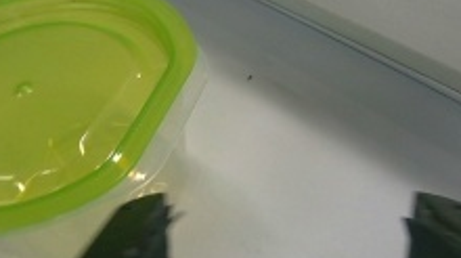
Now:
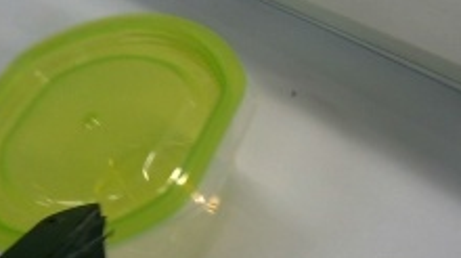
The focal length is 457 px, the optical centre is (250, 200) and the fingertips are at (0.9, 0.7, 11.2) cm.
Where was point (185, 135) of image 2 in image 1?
[127, 108]
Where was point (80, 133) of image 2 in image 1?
[10, 101]
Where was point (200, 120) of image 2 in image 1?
[144, 93]
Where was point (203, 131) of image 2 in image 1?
[146, 104]
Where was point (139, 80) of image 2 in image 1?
[79, 48]
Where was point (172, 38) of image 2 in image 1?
[119, 6]
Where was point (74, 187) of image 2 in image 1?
[1, 161]
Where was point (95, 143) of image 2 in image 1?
[26, 113]
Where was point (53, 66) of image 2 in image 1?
out of view
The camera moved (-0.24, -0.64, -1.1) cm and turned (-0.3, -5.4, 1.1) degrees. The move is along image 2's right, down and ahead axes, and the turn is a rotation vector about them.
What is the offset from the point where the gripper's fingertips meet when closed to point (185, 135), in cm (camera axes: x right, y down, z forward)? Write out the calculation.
Match in image 1: (127, 108)
Lens distortion: small
Without the rotation = (127, 108) rotated by (0.3, 5.4, -1.1) degrees = (170, 109)
Shift in y = 109 − 135 = -26 px
Pixels from centre = 109 − 200 = -91 px
Depth = (focal length × move down − pixels from centre × move ahead) ÷ shift = (457 × (-0.64) − (-91) × (-1.1)) ÷ (-26) = (-292.48 − 100.1) ÷ (-26) = -392.58 ÷ (-26) = 15.1 cm
Right of the camera = (x − centre x) × depth ÷ focal length = (185 − 250) × 15.1 ÷ 457 = -2.1 cm
Down from the camera = (y − centre y) × depth ÷ focal length = (135 − 200) × 15.1 ÷ 457 = -2.1 cm
Offset = (right, down, depth) − fingertips = (-2.1, -2.1, 15.1) − (0.9, 0.7, 11.2) = (-3.0, -2.8, 3.9) cm
Between the fingers? no
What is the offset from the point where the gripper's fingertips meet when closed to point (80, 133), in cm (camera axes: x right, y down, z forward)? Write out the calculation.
Match in image 1: (10, 101)
Lens distortion: small
Without the rotation = (10, 101) rotated by (0.3, 5.4, -1.1) degrees = (61, 107)
Shift in y = 107 − 133 = -26 px
Pixels from centre = 107 − 200 = -93 px
Depth = (focal length × move down − pixels from centre × move ahead) ÷ shift = (457 × (-0.64) − (-93) × (-1.1)) ÷ (-26) = (-292.48 − 102.3) ÷ (-26) = -394.78 ÷ (-26) = 15.2 cm
Right of the camera = (x − centre x) × depth ÷ focal length = (80 − 250) × 15.2 ÷ 457 = -5.7 cm
Down from the camera = (y − centre y) × depth ÷ focal length = (133 − 200) × 15.2 ÷ 457 = -2.2 cm
Offset = (right, down, depth) − fingertips = (-5.7, -2.2, 15.2) − (0.9, 0.7, 11.2) = (-6.6, -2.9, 4.0) cm
Between the fingers? no
